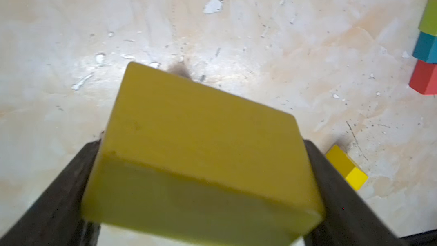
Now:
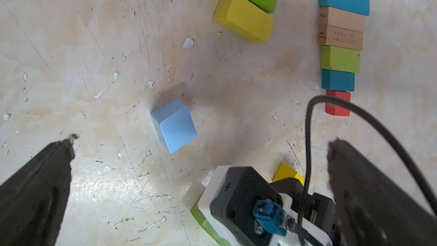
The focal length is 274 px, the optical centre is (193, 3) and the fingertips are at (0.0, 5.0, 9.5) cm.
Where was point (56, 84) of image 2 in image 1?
[12, 75]
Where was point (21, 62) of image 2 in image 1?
out of view
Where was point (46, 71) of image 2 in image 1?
out of view
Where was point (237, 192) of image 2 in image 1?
out of view
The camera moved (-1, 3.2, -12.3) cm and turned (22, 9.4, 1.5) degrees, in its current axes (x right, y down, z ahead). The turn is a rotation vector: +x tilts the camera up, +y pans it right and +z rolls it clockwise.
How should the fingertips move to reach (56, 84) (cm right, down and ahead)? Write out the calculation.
Same point in image 1: (12, 75)
Lens distortion: small
Without the rotation = (12, 75) rotated by (-22, -9.4, -1.5) degrees = (-113, 241)
Disparity in x = -113 - 56 = -169 px
Pixels from centre = -113 - 193 = -306 px
Depth = (focal length * move right - pixels from centre * move ahead) / disparity = (274 * (-1) - (-306) * (-12.3)) / (-169) = (-274 - 3763.8) / (-169) = -4037.8 / (-169) = 23.9 cm
Right of the camera ~ -11.9 cm
Down from the camera ~ 6.6 cm
From the fingertips = (right, down, depth) - fingertips = (-11.9, 6.6, 23.9) - (0.0, 5.0, 9.5) = (-11.9, 1.6, 14.4) cm
Between the fingers? no
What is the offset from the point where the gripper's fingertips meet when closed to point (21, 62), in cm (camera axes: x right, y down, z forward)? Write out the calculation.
Same point in image 1: out of view, so can't triangulate
Depth ~ 22.9 cm
Right of the camera ~ -14.4 cm
Down from the camera ~ 4.6 cm
From the fingertips = (right, down, depth) - fingertips = (-14.4, 4.6, 22.9) - (0.0, 5.0, 9.5) = (-14.4, -0.4, 13.4) cm
Between the fingers? no
